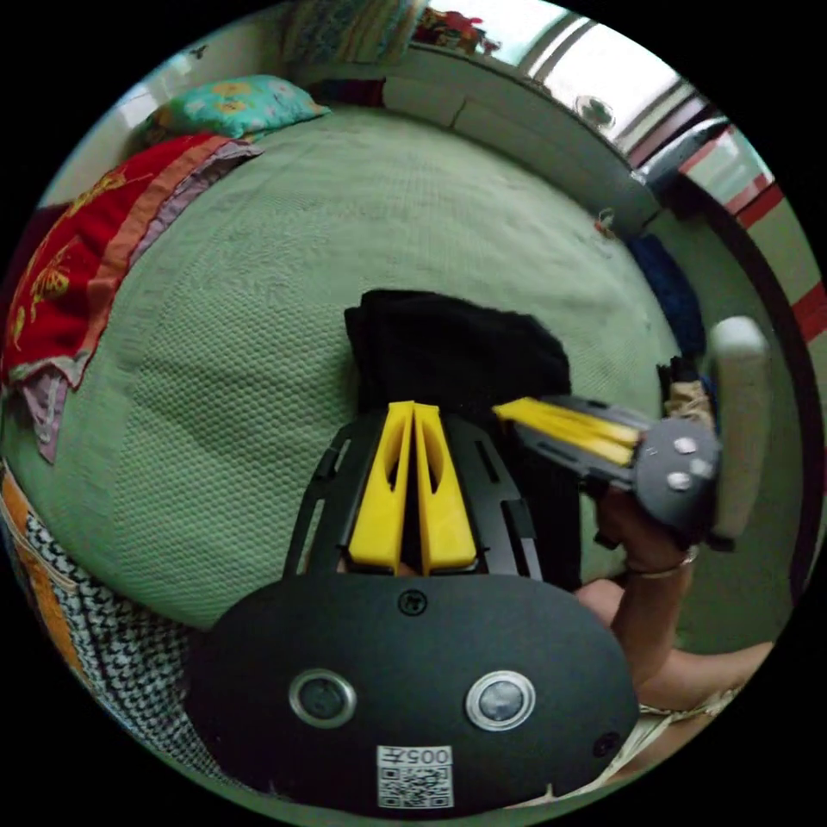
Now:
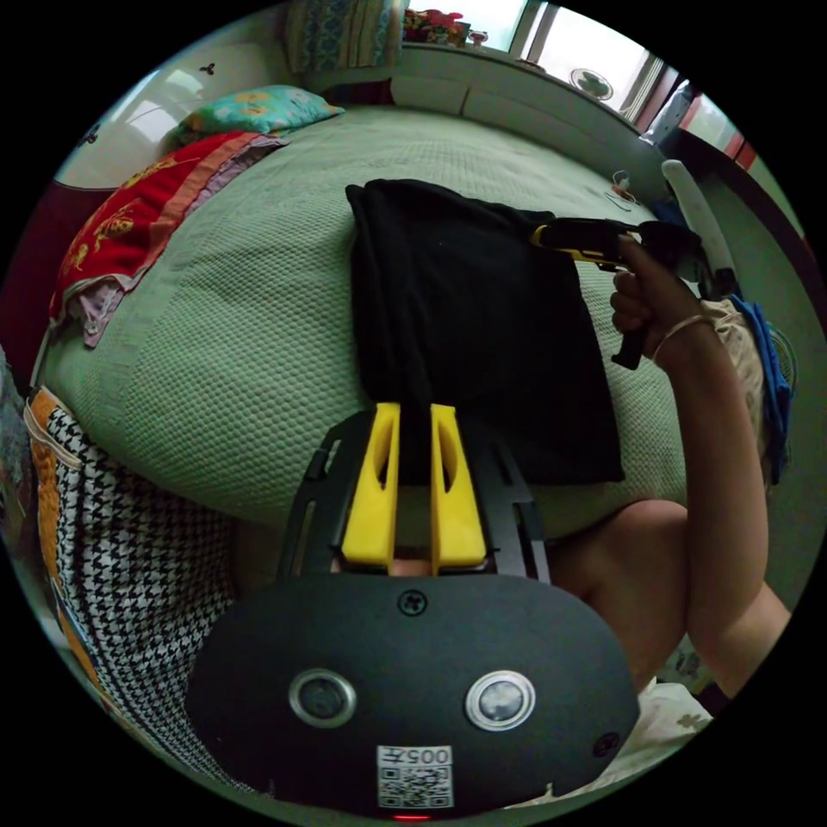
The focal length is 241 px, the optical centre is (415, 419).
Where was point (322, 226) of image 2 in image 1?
[313, 345]
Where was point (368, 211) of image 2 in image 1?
[377, 348]
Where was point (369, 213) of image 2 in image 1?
[379, 352]
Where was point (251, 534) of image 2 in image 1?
hidden
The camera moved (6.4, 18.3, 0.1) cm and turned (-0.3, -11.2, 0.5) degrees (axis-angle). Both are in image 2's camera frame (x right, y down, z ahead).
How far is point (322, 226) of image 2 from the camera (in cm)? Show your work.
Same point in image 1: (313, 345)
Lens distortion: too large to triangulate
Depth ≈ 25.0 cm
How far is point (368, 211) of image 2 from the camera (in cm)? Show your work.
Same point in image 1: (377, 348)
Lens distortion: too large to triangulate
Depth ≈ 22.5 cm
